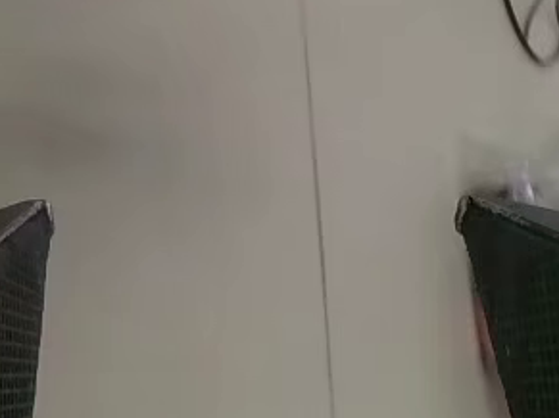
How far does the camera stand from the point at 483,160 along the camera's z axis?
517mm

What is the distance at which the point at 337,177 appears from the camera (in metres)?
0.361

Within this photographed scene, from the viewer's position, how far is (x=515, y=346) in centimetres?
9.2

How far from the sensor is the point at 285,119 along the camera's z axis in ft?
1.075

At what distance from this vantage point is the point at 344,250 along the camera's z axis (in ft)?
1.183

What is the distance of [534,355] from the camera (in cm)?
8.7

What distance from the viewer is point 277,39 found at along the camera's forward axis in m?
0.327

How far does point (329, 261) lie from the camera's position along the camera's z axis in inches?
13.71
